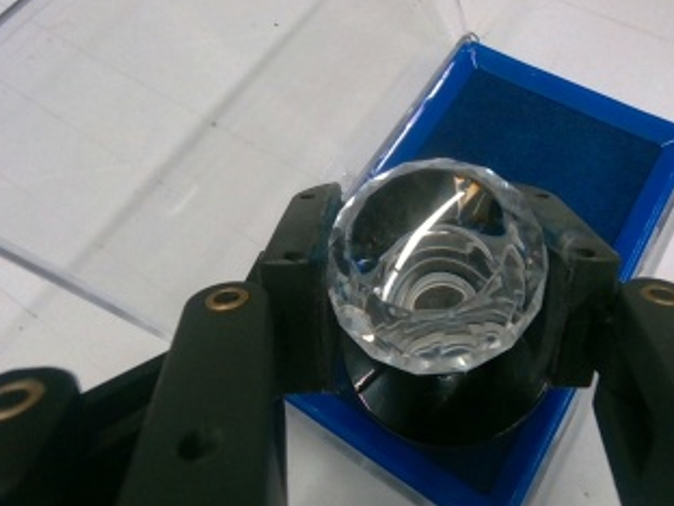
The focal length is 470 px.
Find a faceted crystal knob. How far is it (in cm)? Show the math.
Position in the image: (443, 325)
Edges: (329, 267), (545, 267)
Size in the image = 545 − 329 = 216 px
Real size ≈ 4.1 cm
Distance = focal length × real size / size in the image = 470 × 4.1 / 216 = 8.9 cm
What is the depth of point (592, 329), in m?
0.086
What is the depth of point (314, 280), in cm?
8.2
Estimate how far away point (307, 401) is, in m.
0.124
